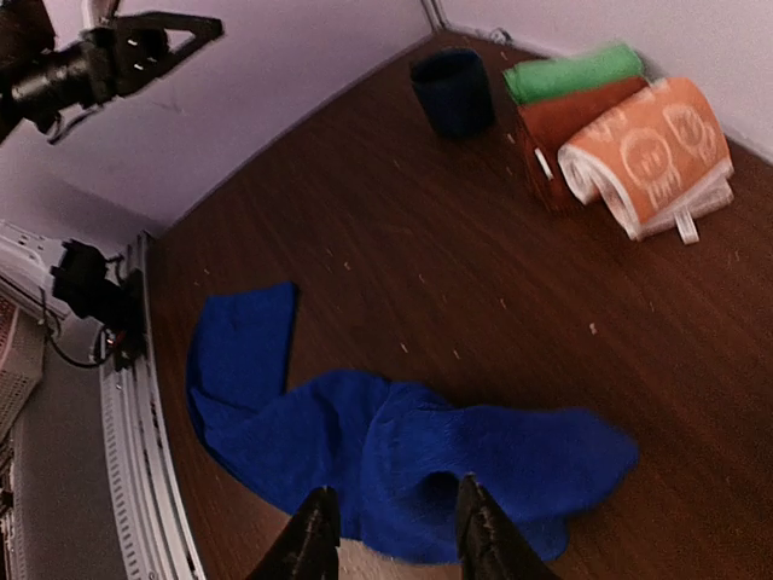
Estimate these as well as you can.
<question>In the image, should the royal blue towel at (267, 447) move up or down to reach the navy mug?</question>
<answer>Up</answer>
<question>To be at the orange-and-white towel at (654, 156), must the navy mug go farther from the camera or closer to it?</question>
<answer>Closer</answer>
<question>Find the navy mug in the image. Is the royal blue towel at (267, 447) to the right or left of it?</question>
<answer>Left</answer>
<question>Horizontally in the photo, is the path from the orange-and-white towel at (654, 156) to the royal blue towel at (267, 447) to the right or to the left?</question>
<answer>Left</answer>
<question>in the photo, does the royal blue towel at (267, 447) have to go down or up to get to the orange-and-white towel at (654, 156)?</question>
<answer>Up</answer>
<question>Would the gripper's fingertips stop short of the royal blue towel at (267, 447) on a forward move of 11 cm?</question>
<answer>Yes</answer>
